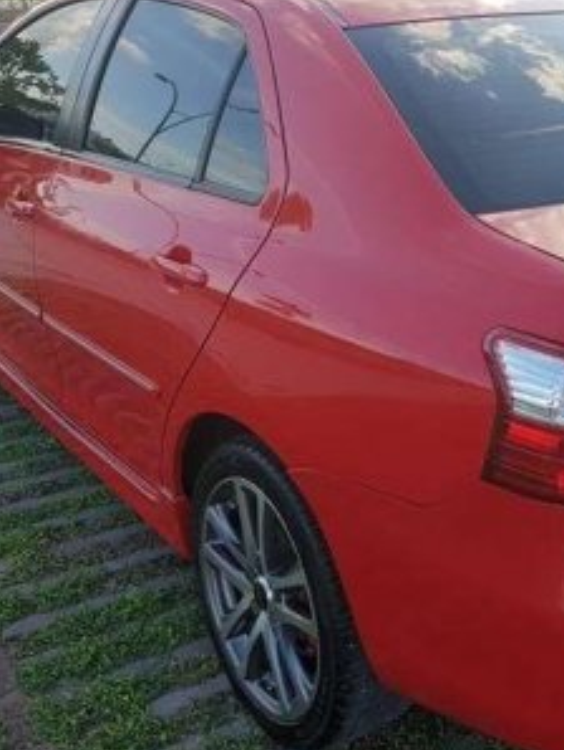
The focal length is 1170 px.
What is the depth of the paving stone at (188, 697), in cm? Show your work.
Edge pixels: (152, 714), (224, 679)
Real size ≈ 19.1 cm
Size in the image = √((224 − 152)² + (714 − 679)²) = 80 px
Distance = focal length × real size / size in the image = 1170 × 19.1 / 80 = 279.3 cm
